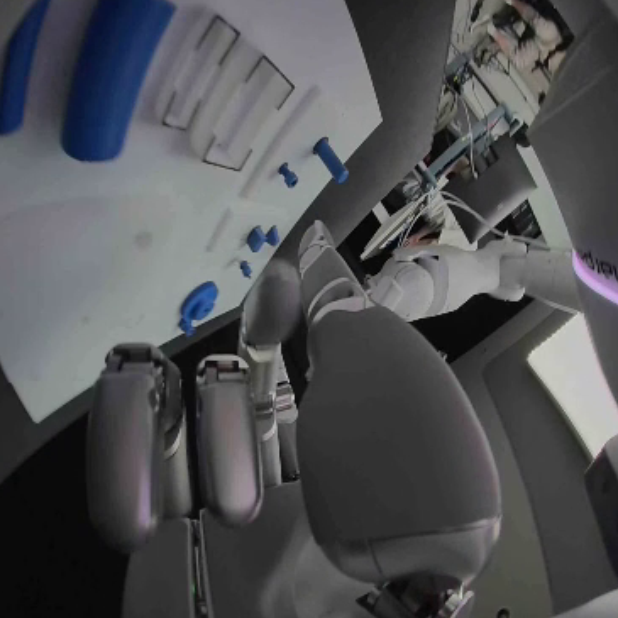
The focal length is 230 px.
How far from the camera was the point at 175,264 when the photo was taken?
0.222 m

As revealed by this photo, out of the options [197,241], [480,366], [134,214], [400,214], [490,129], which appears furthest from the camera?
[480,366]

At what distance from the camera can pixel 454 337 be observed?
243.3cm

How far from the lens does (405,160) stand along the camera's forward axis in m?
0.511

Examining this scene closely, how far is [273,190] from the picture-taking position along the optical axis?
25.5 centimetres

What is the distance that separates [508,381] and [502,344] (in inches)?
18.03

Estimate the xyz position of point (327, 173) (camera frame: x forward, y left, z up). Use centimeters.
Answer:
(31.5, -2.6, 15.9)

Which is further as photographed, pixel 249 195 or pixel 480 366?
pixel 480 366

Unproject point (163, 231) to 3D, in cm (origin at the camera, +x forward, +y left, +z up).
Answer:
(17.6, 12.7, 5.8)

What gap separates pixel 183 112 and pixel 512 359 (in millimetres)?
2662

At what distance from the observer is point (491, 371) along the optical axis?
1.842 metres

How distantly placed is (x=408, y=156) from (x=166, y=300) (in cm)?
57.8

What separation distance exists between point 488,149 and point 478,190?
223 millimetres

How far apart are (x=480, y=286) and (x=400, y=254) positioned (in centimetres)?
18.4

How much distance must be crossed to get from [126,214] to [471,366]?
2876 mm

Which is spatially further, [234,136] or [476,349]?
[476,349]

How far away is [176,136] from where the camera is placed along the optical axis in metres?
0.125

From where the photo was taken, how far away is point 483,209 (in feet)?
3.446

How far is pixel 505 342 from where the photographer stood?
1877 millimetres

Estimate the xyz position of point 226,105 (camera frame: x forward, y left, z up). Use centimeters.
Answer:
(12.0, 5.2, 10.4)

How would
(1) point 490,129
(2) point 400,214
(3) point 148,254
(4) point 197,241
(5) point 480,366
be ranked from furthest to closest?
(5) point 480,366, (2) point 400,214, (1) point 490,129, (4) point 197,241, (3) point 148,254

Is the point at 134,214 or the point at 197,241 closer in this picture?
the point at 134,214

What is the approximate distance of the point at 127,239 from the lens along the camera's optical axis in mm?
147
